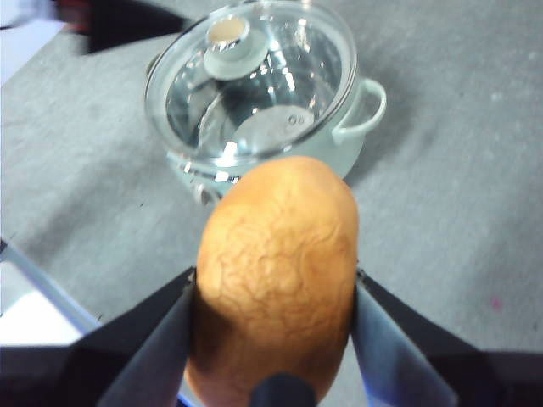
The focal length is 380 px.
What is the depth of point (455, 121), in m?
0.486
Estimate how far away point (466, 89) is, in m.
0.504
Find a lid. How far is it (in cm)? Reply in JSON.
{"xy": [231, 97], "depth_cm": 52.5}
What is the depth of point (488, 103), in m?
0.486
